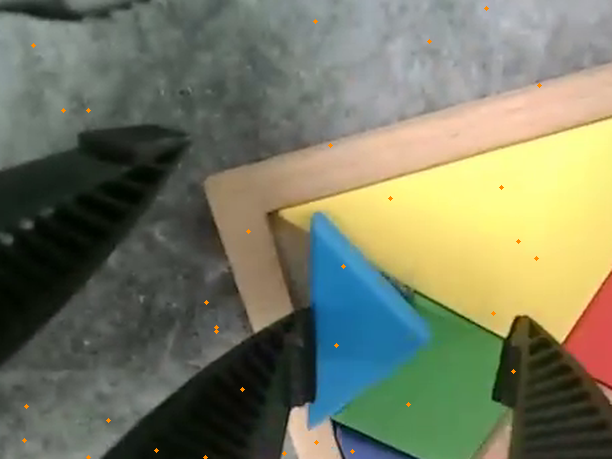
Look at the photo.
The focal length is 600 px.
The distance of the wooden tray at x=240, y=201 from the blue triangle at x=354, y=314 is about 34 mm.
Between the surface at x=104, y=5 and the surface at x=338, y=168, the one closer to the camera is the surface at x=104, y=5.
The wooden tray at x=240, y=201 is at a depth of 130 mm.
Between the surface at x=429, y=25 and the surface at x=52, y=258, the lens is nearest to the surface at x=52, y=258.
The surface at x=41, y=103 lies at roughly 132 mm from the camera.
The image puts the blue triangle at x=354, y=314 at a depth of 124 mm.
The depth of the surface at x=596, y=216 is 126 mm.
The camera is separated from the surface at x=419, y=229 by 129 mm.
